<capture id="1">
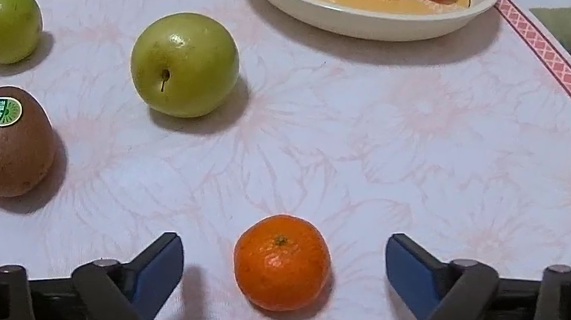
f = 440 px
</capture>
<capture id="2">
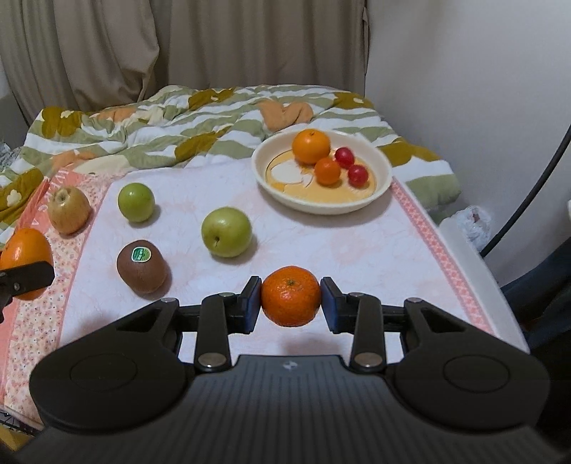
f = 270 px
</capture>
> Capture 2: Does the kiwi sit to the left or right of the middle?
Left.
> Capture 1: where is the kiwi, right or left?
Left.
